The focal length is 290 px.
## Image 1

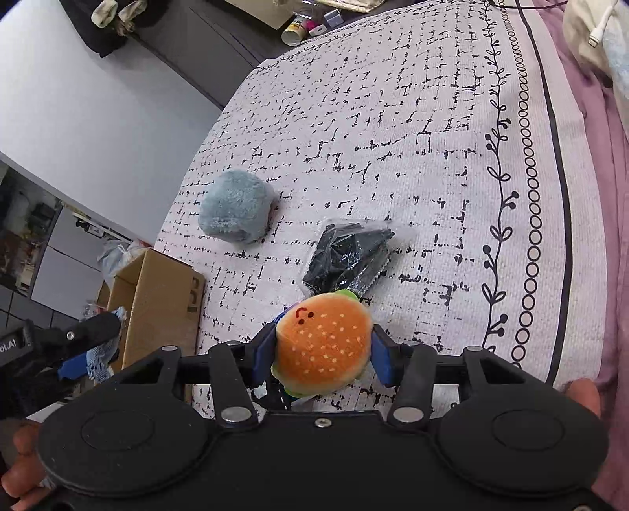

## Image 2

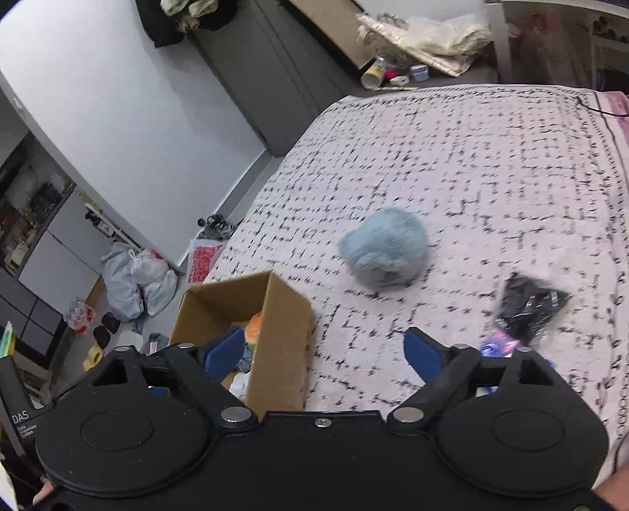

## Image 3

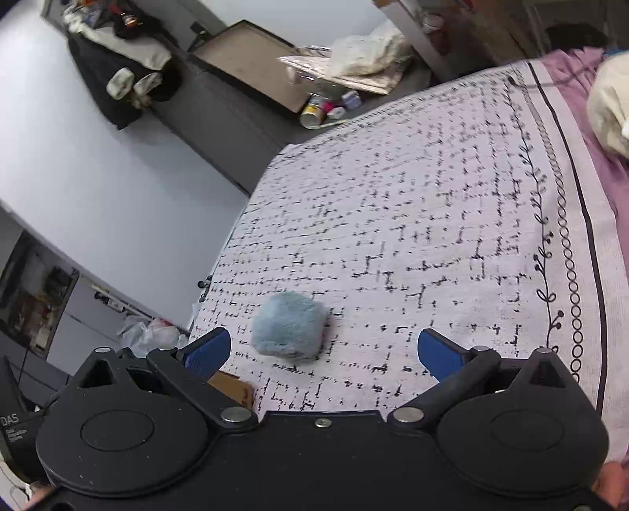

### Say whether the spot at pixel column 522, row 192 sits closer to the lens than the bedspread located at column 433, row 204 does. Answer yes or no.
yes

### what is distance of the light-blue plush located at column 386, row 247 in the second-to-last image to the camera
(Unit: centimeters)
29.0 centimeters

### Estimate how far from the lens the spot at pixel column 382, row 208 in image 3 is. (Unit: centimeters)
39.5 centimeters

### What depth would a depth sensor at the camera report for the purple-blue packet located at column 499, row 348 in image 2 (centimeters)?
21.5 centimeters

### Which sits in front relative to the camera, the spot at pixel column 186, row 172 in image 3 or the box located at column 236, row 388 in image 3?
the box located at column 236, row 388 in image 3

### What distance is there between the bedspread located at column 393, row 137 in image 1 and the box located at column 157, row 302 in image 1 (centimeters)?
32.4 centimeters

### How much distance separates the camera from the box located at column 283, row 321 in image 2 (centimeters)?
29.8 centimeters

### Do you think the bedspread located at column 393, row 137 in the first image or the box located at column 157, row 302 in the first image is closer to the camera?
the bedspread

